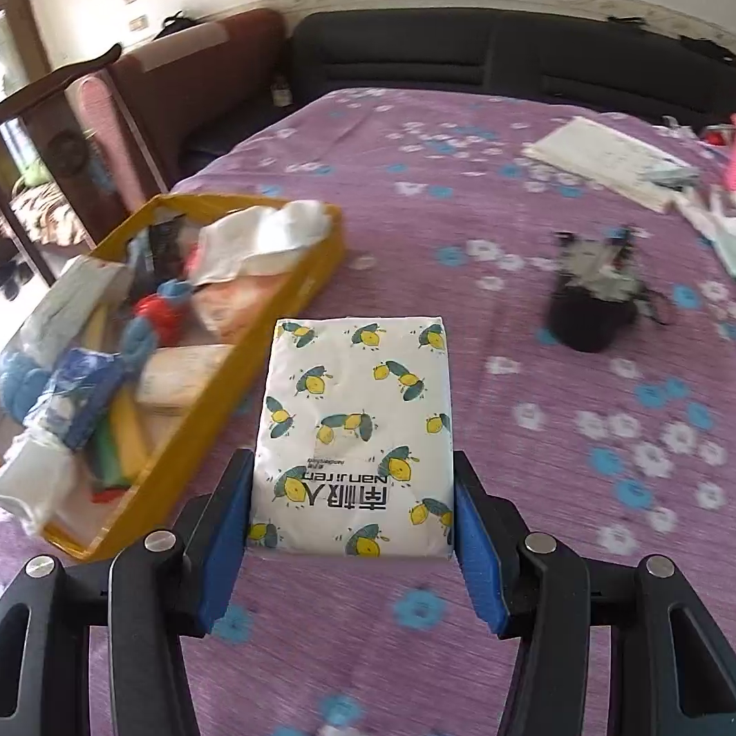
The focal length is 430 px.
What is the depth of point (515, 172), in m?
0.417
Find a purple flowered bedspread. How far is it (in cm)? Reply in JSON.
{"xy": [681, 440], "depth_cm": 19.9}
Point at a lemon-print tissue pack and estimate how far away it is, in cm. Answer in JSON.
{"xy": [354, 437], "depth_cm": 10.9}
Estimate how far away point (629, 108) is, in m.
0.994
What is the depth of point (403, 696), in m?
0.145
